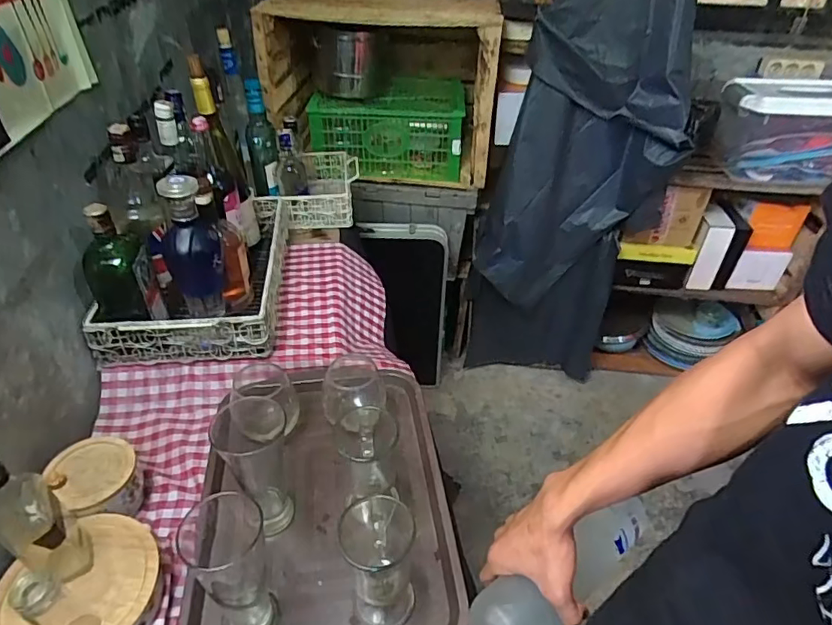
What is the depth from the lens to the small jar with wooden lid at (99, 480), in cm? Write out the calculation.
Edge pixels: (42, 476), (143, 476)
True span across the view ≈ 12.2 cm
Span in the image = 143 − 42 = 101 px
Focal length ≈ 520 px
Distance = focal length × true span ÷ span in the image = 520 × 12.2 ÷ 101 = 62.8 cm
